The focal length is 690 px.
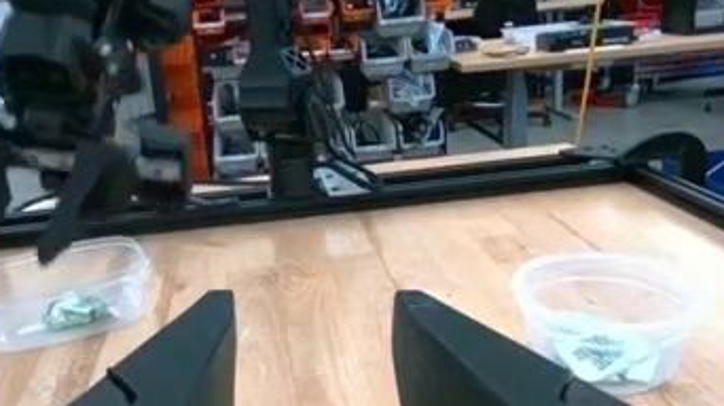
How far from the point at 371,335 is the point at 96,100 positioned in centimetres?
24.9

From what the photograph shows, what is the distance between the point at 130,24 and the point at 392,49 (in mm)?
1776

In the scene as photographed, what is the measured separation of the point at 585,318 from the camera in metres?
0.416

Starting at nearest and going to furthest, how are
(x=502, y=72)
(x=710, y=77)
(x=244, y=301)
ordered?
(x=244, y=301), (x=502, y=72), (x=710, y=77)

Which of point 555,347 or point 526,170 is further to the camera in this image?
point 526,170

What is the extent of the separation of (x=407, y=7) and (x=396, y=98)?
11.16 inches

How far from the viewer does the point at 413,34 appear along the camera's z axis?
2.198 m

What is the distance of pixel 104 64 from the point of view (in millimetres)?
415

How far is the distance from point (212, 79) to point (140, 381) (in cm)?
240.4

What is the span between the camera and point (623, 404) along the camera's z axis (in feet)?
0.241

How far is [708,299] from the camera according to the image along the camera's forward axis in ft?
1.726

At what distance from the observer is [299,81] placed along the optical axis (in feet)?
2.346

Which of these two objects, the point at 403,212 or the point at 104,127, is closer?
the point at 104,127

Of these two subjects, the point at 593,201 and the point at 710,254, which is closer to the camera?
the point at 710,254

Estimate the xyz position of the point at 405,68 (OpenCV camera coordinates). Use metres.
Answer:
(0.124, -0.420, 2.188)

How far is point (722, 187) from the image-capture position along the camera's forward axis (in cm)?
262.3

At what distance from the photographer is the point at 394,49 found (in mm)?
2211

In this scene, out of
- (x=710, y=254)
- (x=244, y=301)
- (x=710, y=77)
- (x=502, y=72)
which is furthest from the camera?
(x=710, y=77)

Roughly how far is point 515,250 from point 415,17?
1.664m

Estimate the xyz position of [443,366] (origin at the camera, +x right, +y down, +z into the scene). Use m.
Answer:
(0.009, 0.020, 0.087)

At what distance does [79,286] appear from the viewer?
54.3 cm

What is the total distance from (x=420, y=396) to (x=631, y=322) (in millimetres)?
404

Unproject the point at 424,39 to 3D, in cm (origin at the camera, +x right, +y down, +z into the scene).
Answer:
(18.5, -51.8, 221.8)
